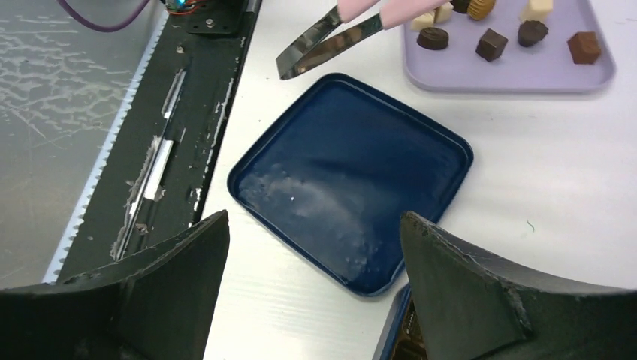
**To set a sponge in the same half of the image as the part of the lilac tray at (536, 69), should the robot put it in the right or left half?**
right

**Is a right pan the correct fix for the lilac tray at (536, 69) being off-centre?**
yes

